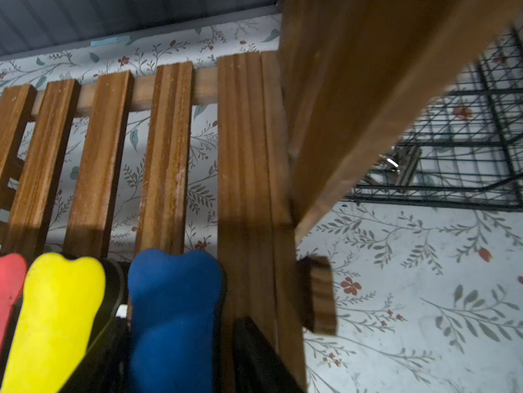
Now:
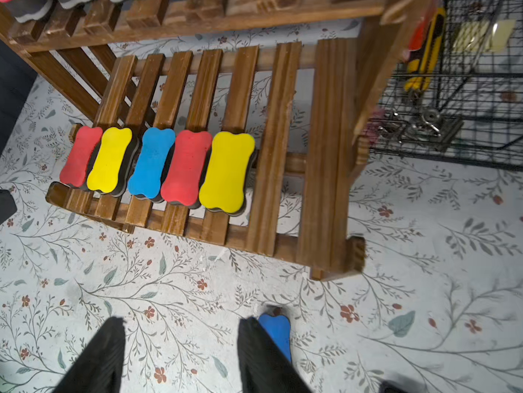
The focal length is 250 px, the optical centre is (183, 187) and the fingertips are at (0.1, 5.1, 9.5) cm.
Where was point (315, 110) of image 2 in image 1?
[224, 184]
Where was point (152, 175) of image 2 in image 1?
out of view
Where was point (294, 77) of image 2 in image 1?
[185, 122]
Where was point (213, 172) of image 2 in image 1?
[19, 364]
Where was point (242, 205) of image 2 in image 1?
out of view
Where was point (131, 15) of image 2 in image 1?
out of view
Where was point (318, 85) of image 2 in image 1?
[225, 134]
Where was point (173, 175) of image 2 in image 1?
out of view
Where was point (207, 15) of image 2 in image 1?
out of view
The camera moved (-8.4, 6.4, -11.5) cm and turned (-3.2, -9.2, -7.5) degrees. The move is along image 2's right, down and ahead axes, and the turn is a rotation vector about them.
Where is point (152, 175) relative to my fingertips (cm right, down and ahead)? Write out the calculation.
In image 1: out of view, so can't triangulate
Depth ≈ 25.3 cm
Right of the camera = (x − centre x) × depth / focal length = (152 − 183) × 25.3 / 250 = -3.1 cm
Down from the camera = (y − centre y) × depth / focal length = (175 − 187) × 25.3 / 250 = -1.2 cm
Offset = (right, down, depth) − fingertips = (-3.1, -1.2, 25.3) − (0.1, 5.1, 9.5) = (-3.2, -6.3, 15.8) cm
If I closed now, would that point be between the fingertips? no
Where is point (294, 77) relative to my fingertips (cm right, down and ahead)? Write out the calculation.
In image 1: (185, 122)
Lens distortion: small
With the camera's turn undone = (185, 122) rotated by (3.2, 9.2, 7.5) degrees = (236, 109)
Parallax in x = 236 − 294 = -58 px
Pixels from centre = 236 − 183 = 53 px
Depth = (focal length × move right − pixels from centre × move ahead) / parallax = (250 × (-8.4) − 53 × (-11.5)) / (-58) = (-2100 − (-609.5)) / (-58) = -1490.5 / (-58) = 25.7 cm
Right of the camera ≈ 11.4 cm
Down from the camera ≈ -10.6 cm
Offset = (right, down, depth) − fingertips = (11.4, -10.6, 25.7) − (0.1, 5.1, 9.5) = (11.3, -15.7, 16.2) cm
If I closed now, would that point be between the fingertips? no
